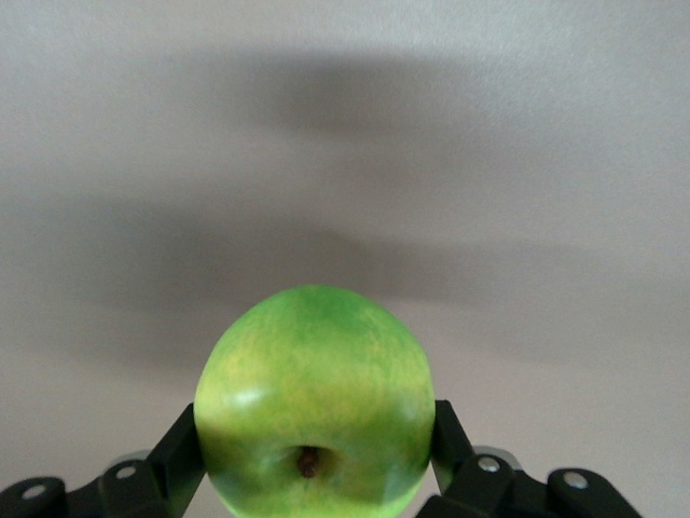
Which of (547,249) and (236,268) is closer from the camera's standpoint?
(547,249)

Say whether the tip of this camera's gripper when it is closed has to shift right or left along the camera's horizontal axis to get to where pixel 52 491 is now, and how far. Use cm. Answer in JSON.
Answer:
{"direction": "left", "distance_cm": 6.0}

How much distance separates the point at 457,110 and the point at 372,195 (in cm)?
6.2

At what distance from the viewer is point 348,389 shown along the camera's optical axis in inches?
4.57

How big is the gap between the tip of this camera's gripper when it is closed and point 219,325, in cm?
14.3

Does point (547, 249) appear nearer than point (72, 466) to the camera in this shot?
Yes

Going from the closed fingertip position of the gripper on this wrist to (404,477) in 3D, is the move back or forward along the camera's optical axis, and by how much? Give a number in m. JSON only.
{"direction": "back", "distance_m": 0.040}

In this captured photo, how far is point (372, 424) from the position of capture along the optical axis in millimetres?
116

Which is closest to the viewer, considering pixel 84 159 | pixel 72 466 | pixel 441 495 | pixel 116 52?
pixel 441 495

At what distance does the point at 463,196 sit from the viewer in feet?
0.746

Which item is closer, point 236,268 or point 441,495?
point 441,495

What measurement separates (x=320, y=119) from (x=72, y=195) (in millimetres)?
164

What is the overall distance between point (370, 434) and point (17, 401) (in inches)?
14.25

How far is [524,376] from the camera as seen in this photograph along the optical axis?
0.269m

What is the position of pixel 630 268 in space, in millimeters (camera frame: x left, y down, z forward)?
(-158, 4, 231)

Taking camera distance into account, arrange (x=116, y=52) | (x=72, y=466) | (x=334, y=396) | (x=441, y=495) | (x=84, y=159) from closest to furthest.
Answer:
(x=441, y=495)
(x=334, y=396)
(x=116, y=52)
(x=84, y=159)
(x=72, y=466)

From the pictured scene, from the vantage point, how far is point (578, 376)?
0.264 meters

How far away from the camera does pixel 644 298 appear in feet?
0.778

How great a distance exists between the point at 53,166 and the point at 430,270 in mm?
236

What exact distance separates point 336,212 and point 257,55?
9.1 centimetres

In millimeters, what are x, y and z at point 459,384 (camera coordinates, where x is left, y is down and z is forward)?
(-75, 83, 278)

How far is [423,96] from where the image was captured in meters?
0.209

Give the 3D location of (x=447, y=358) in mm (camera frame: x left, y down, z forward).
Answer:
(-65, 64, 271)

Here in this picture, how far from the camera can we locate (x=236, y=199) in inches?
9.62

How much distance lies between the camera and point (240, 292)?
0.888ft

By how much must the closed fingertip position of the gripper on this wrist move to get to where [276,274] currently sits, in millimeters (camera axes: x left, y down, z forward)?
(34, -51, 98)

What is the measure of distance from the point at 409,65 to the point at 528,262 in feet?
0.414
